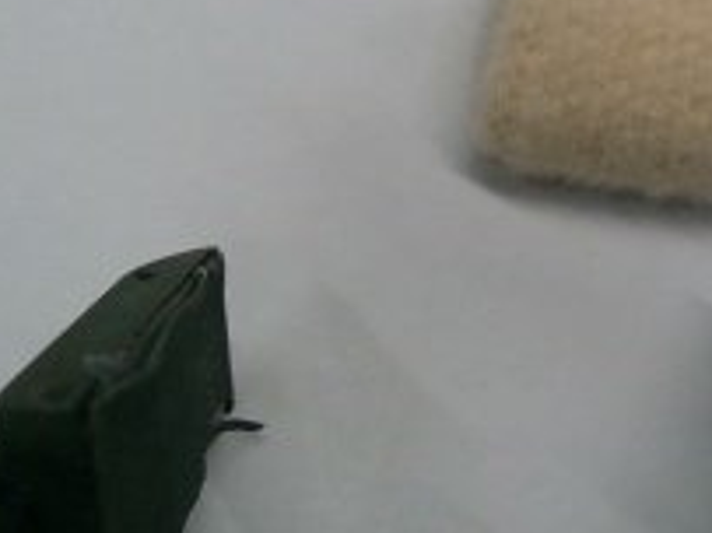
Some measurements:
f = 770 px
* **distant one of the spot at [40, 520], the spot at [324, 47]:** the spot at [324, 47]
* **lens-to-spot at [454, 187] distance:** 122 mm
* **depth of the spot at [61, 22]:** 145 mm
